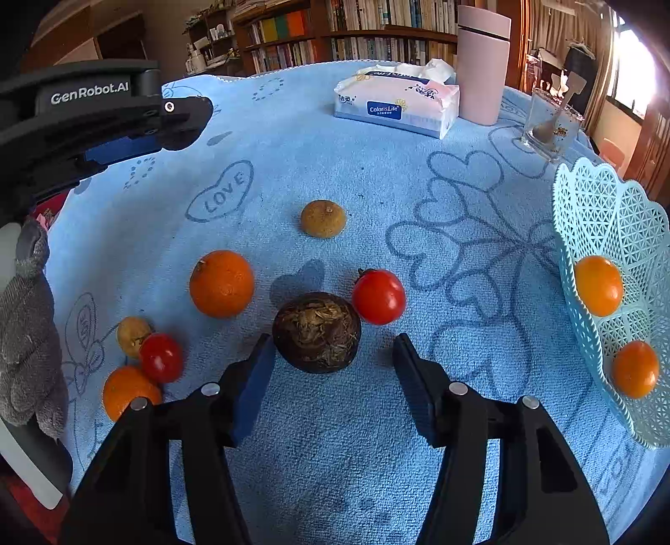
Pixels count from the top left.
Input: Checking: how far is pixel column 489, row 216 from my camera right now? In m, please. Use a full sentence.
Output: Measured from the camera, pixel column 489, row 216 is 0.158 m away.
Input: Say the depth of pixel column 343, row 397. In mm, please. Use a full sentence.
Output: In camera coordinates, pixel column 343, row 397 has a depth of 112 mm.
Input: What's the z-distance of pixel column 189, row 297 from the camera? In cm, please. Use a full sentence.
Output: Pixel column 189, row 297 lies at roughly 15.2 cm from the camera.
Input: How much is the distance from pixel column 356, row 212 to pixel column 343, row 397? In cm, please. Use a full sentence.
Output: Measured point to point, pixel column 356, row 212 and pixel column 343, row 397 are 11.9 cm apart.
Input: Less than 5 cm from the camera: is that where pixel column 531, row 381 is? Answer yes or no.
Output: no
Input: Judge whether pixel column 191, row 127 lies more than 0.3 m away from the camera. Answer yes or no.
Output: no
